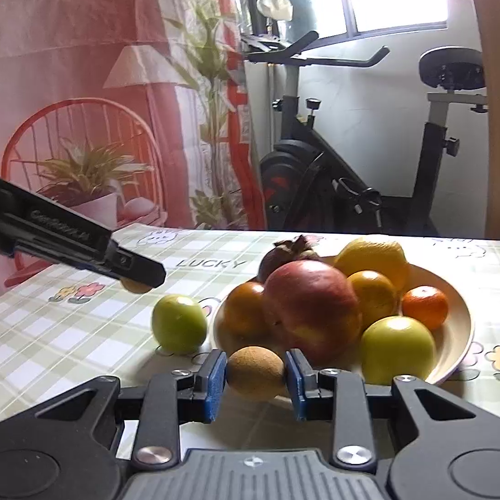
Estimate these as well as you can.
Operator: For a two-finger grasp, how wide is the loose green apple at [179, 324]? Give it in inches.
Robot: 1.7
Operator: How far away from the viewer does the cream plate sit? Give it in inches.
Robot: 7.9
Operator: distance between the cream plate at [462, 333] and the loose green apple at [179, 324]? Give it in inches.
Robot: 8.0
Operator: distance camera the red apple at [311, 305]
Give it in inches.
Robot: 7.9
